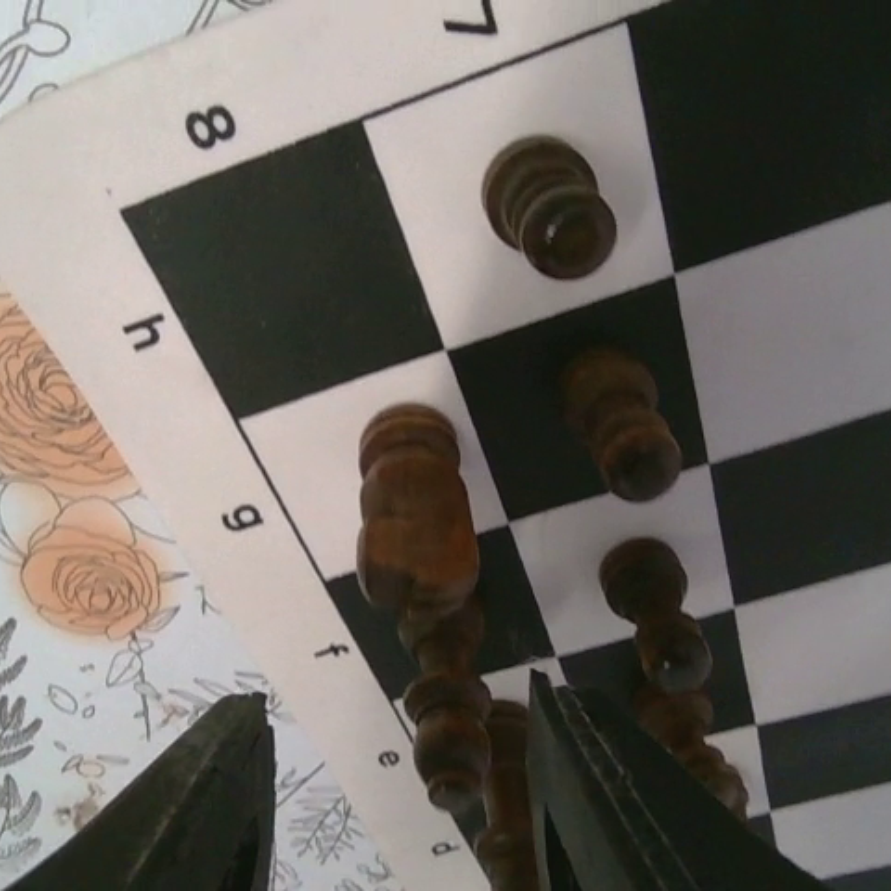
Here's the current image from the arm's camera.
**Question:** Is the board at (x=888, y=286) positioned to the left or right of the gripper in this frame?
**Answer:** right

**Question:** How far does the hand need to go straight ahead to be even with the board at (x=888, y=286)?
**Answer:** 5.4 centimeters

